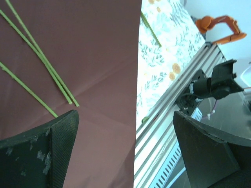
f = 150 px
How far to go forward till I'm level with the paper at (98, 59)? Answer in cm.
21.6 cm
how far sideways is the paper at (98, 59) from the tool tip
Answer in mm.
left: 64 mm
